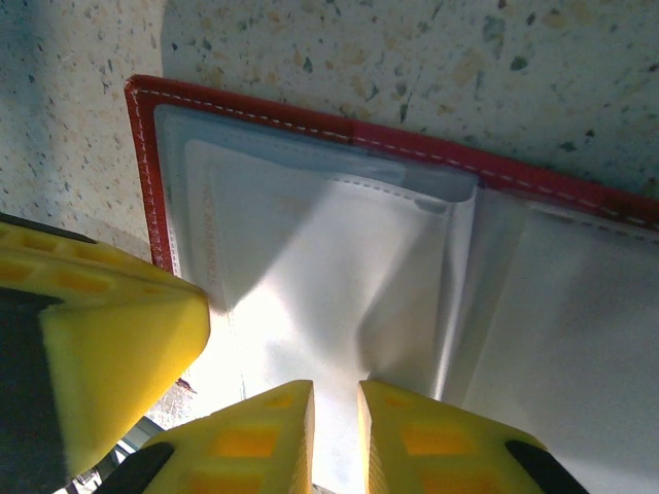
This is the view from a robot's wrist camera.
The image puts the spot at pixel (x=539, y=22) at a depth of 2 in.
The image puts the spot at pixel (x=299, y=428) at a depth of 3 in.
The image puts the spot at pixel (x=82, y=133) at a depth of 5 in.
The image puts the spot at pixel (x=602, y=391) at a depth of 3 in.
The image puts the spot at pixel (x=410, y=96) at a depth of 3 in.
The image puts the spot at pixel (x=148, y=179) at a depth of 4 in.
